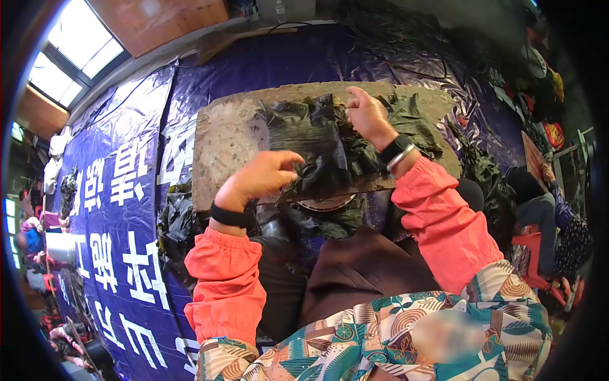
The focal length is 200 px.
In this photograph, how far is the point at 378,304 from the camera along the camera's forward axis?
0.728ft

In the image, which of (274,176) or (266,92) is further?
(266,92)

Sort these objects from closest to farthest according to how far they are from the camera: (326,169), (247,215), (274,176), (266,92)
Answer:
(274,176), (326,169), (266,92), (247,215)

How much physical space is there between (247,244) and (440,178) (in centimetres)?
32.1

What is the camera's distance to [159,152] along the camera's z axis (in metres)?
0.855

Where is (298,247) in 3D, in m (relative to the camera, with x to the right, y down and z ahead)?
(-0.029, 0.228, 0.756)

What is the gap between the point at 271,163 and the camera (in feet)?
0.985

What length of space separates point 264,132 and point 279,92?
0.125 metres

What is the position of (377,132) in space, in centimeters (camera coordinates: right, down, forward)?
(11.9, -9.7, 30.1)

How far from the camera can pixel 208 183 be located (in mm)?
406

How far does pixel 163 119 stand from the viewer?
2.904ft

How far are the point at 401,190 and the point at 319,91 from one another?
12.28 inches

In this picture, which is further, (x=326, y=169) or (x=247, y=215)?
(x=247, y=215)

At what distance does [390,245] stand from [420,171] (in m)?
0.209

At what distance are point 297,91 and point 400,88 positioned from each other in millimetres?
300

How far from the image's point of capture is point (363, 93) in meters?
0.324

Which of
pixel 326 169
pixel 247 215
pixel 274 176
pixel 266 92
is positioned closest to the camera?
pixel 274 176

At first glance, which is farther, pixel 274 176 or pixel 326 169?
pixel 326 169

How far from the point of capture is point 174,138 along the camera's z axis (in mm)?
872

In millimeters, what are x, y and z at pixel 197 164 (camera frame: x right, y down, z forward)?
(-257, -63, 411)

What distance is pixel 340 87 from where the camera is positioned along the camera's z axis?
1.501 feet

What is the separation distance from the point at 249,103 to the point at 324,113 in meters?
0.191

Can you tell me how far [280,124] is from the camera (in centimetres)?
39.6
